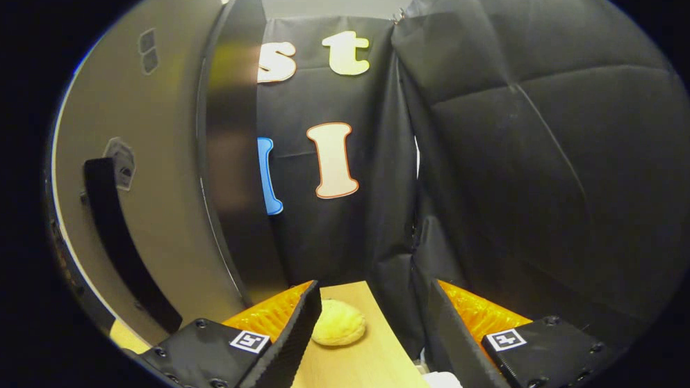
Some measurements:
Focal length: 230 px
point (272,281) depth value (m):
0.472
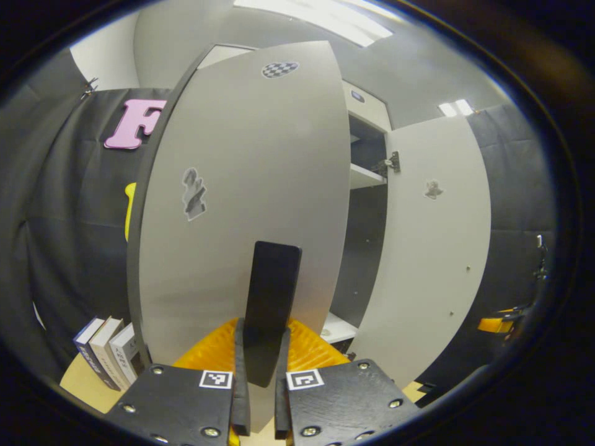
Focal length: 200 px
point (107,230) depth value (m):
0.484
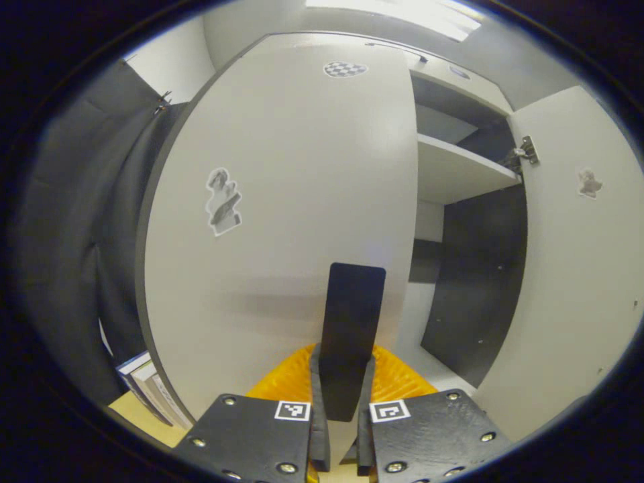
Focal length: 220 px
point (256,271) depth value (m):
0.178
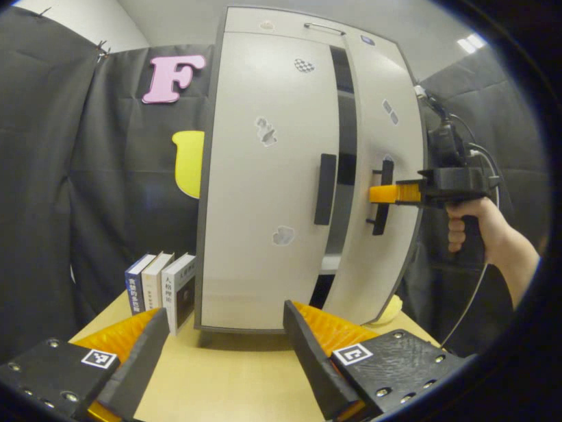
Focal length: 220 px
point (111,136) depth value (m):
0.692
